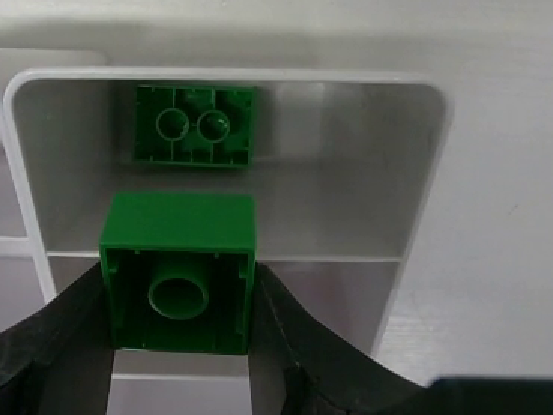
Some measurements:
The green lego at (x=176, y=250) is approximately 0.033 meters in width.
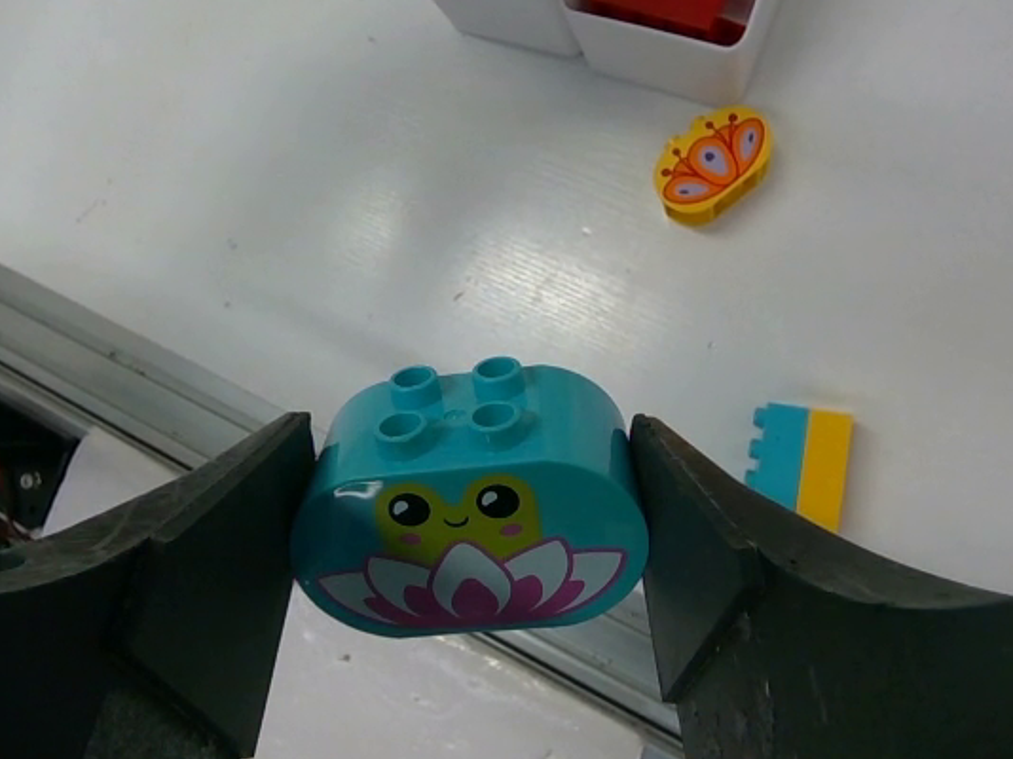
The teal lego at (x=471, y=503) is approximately 0.055 meters in width.
